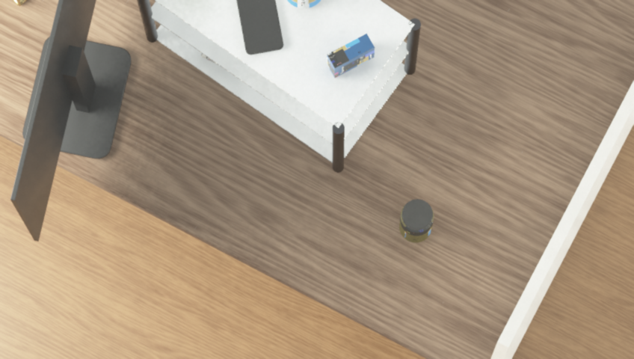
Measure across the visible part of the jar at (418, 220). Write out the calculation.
Physical span ~ 6.0 cm
Edges: (400, 218), (432, 223)
Span in pixels = sqrt((432 - 400)**2 + (223 - 218)**2) = 32 px
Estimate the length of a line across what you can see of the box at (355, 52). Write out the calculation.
Physical span ~ 8.6 cm
Edges: (329, 67), (372, 44)
Span in pixels = sqrt((372 - 329)**2 + (67 - 44)**2) = 49 px
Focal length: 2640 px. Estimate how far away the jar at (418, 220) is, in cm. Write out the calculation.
Depth = focal length * physical span / span in pixels = 2640 * 6.0 / 32 = 495.0 cm
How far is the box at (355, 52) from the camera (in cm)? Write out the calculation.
Depth = focal length * physical span / span in pixels = 2640 * 8.6 / 49 = 463.3 cm
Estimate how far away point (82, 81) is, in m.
4.799
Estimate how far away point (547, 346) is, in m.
5.725
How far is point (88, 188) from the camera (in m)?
5.806
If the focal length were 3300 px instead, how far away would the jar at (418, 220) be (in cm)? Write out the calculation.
Depth = focal length * physical span / span in pixels = 3300 * 6.0 / 32 = 618.8 cm
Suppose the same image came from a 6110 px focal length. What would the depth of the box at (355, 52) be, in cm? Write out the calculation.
Depth = focal length * physical span / span in pixels = 6110 * 8.6 / 49 = 1072.4 cm
